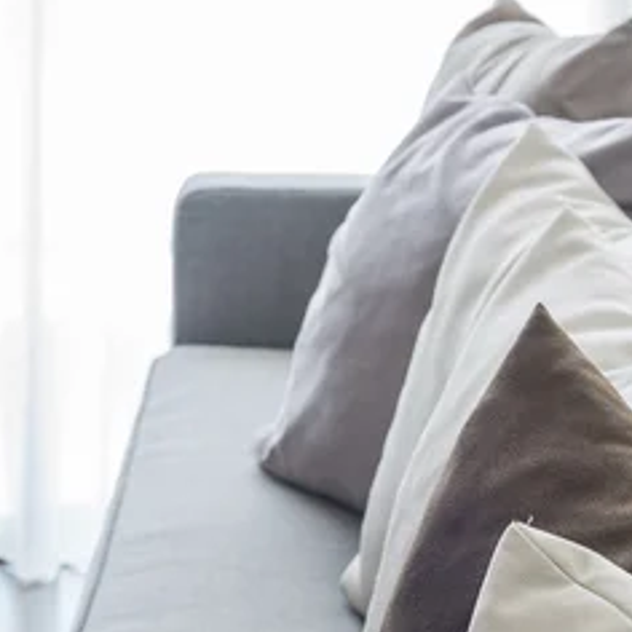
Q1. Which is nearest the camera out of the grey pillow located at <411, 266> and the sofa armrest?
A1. The grey pillow.

